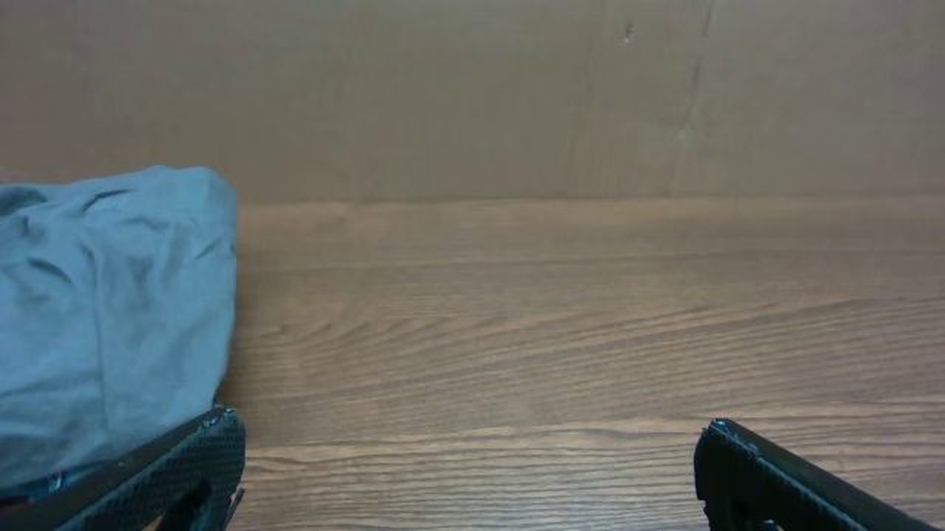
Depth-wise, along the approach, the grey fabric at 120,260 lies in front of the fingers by 17 centimeters.
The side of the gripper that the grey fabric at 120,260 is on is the left.
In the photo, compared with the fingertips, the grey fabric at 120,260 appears higher.
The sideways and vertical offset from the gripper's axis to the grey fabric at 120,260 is 20 centimeters left and 4 centimeters down.
